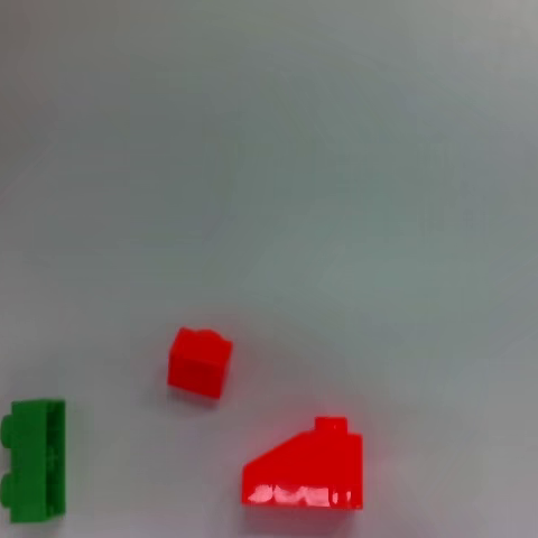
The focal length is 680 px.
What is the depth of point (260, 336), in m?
0.200
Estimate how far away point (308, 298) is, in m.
0.201
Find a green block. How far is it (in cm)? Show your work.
Position in the image: (35, 458)
Edges: (10, 461), (65, 461)
Size in the image = 65 - 10 = 55 px
Actual size ≈ 1.5 cm
Depth = focal length · actual size / size in the image = 680 · 1.5 / 55 = 18.5 cm
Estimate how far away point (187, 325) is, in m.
0.201
